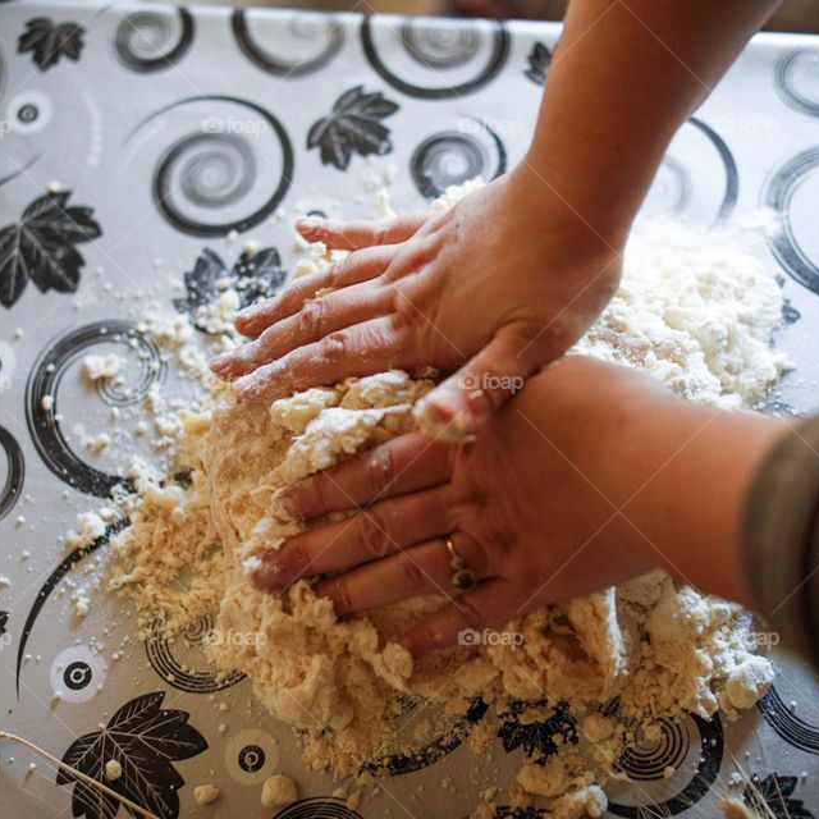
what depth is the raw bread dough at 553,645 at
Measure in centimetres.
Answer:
47.0 cm
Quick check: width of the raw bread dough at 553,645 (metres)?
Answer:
0.254 m
